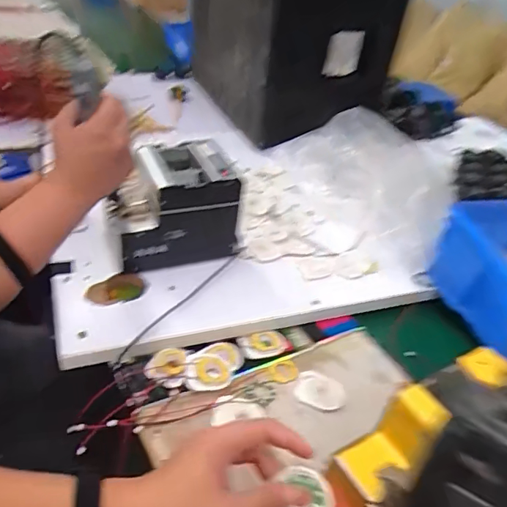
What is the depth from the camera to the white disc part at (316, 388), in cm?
58.3
